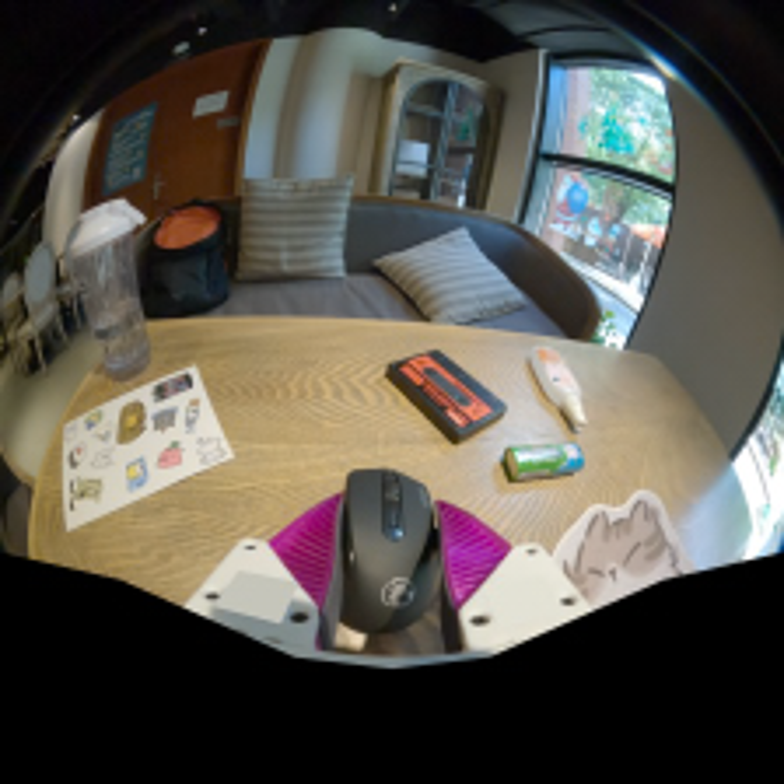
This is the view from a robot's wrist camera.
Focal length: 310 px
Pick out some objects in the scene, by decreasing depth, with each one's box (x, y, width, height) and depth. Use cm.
1. gray sofa: [210, 196, 388, 144]; 109.6 cm
2. striped pillow: [374, 228, 151, 98]; 102.8 cm
3. striped pillow: [234, 175, 120, 105]; 97.6 cm
4. black bag: [140, 200, 88, 118]; 77.6 cm
5. white orange bottle: [528, 346, 60, 84]; 36.7 cm
6. black red cassette tape: [388, 350, 120, 94]; 32.9 cm
7. green battery: [504, 444, 80, 39]; 25.6 cm

